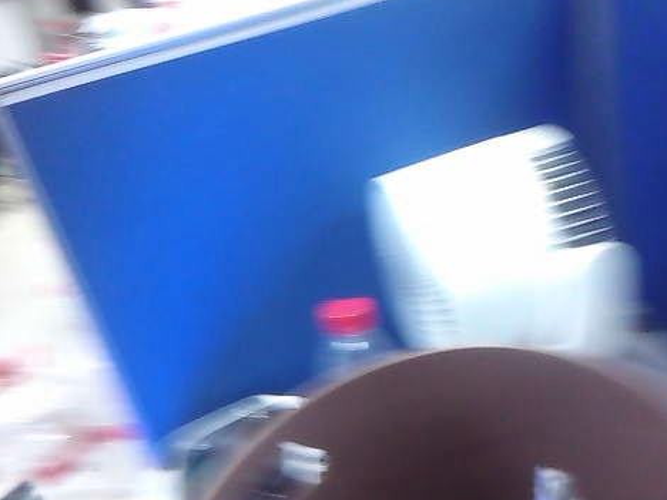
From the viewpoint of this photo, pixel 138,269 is 686 millimetres away.
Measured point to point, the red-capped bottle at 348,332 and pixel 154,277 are 254 millimetres apart.
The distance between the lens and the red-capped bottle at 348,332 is 545 millimetres.
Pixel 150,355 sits 727 millimetres from the camera.
